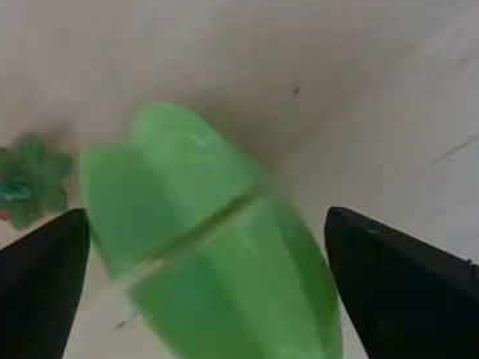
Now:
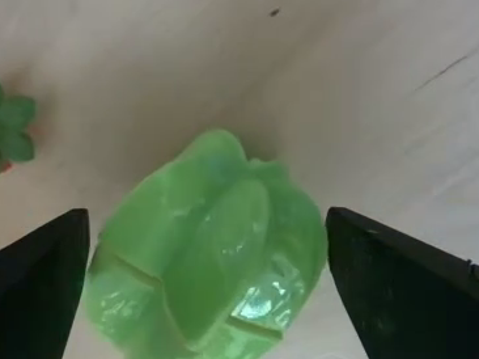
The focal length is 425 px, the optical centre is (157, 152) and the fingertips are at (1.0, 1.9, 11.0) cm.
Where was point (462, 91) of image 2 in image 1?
[470, 172]
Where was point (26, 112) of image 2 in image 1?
[64, 168]
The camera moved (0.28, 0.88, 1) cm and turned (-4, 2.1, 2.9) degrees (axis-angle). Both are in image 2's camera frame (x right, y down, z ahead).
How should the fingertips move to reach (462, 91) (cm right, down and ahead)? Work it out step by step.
Match in image 1: (470, 172)
Lens distortion: small
With the camera's turn undone = (470, 172) rotated by (4, -2.1, -2.9) degrees = (447, 127)
Disparity in y = 127 − 91 = 36 px
Pixels from centre = 127 − 152 = -25 px
Depth = (focal length × move down − pixels from centre × move ahead) ÷ disparity = (425 × 0.88 − (-25) × 1) ÷ 36 = (374 − (-25)) ÷ 36 = 399 ÷ 36 = 11.1 cm
Right of the camera = (x − centre x) × depth ÷ focal length = (462 − 157) × 11.1 ÷ 425 = 8.0 cm
Down from the camera = (y − centre y) × depth ÷ focal length = (91 − 152) × 11.1 ÷ 425 = -1.6 cm
From the fingertips = (right, down, depth) − fingertips = (8.0, -1.6, 11.1) − (1.0, 1.9, 11.0) = (7.0, -3.5, 0.1) cm
Would the fingertips close on that exact spot? no
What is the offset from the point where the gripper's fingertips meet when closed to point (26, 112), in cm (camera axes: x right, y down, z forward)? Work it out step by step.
Match in image 1: (64, 168)
Lens distortion: small
With the camera's turn undone = (64, 168) rotated by (4, -2.1, -2.9) degrees = (48, 143)
Disparity in y = 143 − 112 = 31 px
Pixels from centre = 143 − 152 = -9 px
Depth = (focal length × move down − pixels from centre × move ahead) ÷ disparity = (425 × 0.88 − (-9) × 1) ÷ 31 = (374 − (-9)) ÷ 31 = 383 ÷ 31 = 12.4 cm
Right of the camera = (x − centre x) × depth ÷ focal length = (26 − 157) × 12.4 ÷ 425 = -3.8 cm
Down from the camera = (y − centre y) × depth ÷ focal length = (112 − 152) × 12.4 ÷ 425 = -1.2 cm
From the fingertips = (right, down, depth) − fingertips = (-3.8, -1.2, 12.4) − (1.0, 1.9, 11.0) = (-4.8, -3.1, 1.4) cm
Would the fingertips close on that exact spot? no
